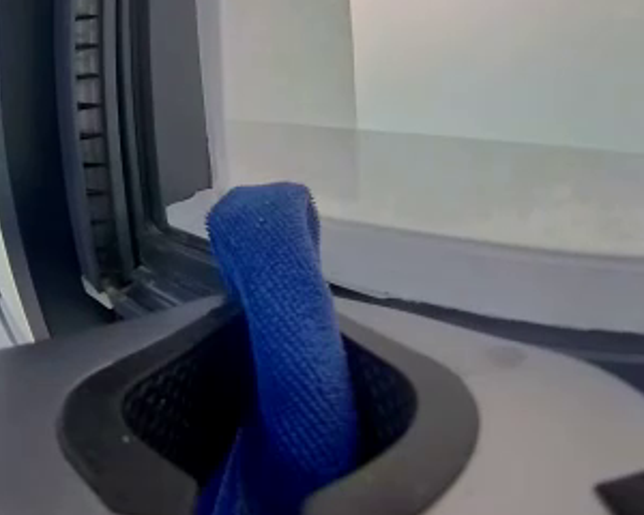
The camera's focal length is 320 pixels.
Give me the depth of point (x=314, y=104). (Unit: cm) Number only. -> 14.6
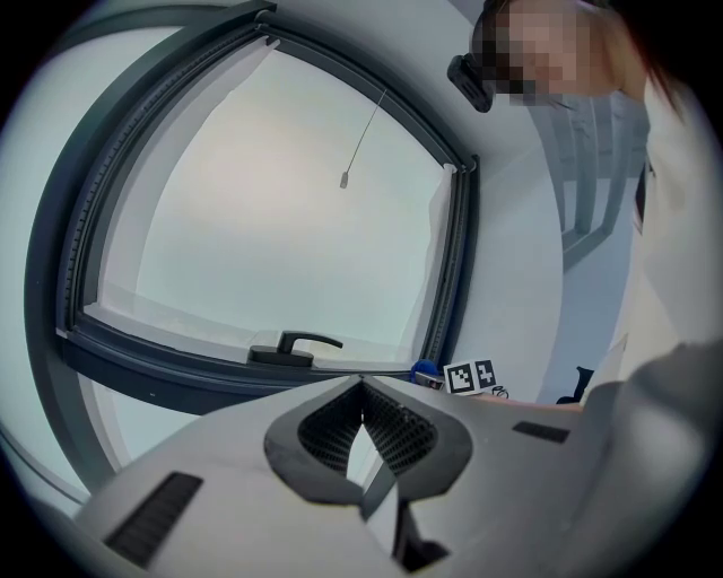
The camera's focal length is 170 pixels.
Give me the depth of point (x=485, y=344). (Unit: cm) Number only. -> 38.5
